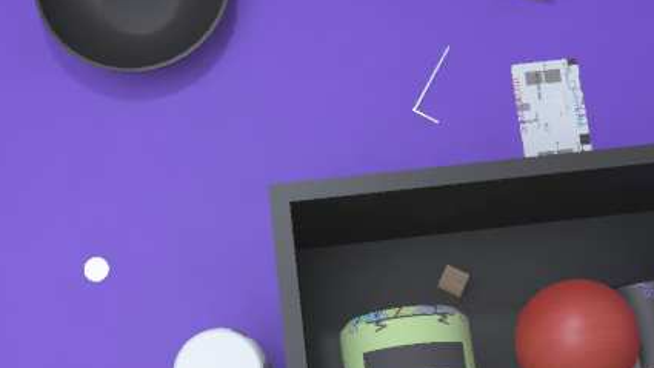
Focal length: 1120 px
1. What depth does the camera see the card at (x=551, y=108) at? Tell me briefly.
Approximately 89.4 centimeters.
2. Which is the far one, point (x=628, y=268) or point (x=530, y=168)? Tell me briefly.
That's point (x=628, y=268).
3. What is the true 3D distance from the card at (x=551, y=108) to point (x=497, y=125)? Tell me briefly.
Approximately 4.6 centimeters.
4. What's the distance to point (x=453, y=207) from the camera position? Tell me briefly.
About 77.3 centimeters.
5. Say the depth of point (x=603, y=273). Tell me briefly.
Point (x=603, y=273) sits about 86.0 centimeters away.
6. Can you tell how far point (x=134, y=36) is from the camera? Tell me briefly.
It's roughly 90.5 centimeters from the lens.
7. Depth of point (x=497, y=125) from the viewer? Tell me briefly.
I'd say 89.1 centimeters.
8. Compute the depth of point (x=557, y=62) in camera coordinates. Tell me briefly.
90.3 centimeters or so.
